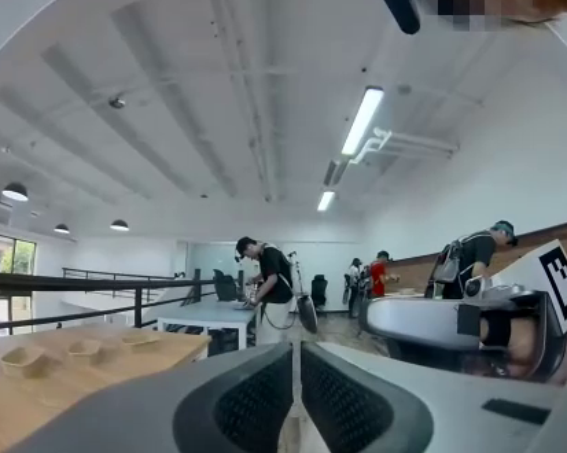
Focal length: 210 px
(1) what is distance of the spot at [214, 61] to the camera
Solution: 2.28 m
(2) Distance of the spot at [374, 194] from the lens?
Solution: 5.14 m
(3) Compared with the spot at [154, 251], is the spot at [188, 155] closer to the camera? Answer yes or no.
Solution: yes
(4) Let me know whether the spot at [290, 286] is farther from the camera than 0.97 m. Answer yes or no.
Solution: yes
